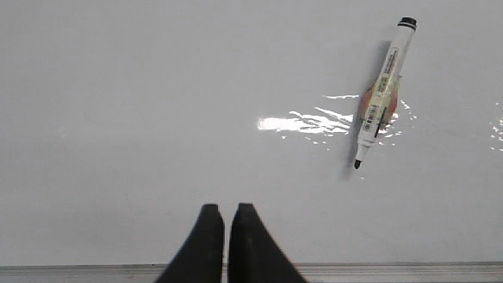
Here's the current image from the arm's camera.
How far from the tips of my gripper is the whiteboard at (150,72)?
Around 29.8 centimeters, I'd say.
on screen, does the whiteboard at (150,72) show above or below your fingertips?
The whiteboard at (150,72) appears above the fingertips in the image.
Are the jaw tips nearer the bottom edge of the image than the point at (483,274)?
No.
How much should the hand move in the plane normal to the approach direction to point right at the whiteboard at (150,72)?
It's 6.8 centimeters left and 3.1 centimeters down.
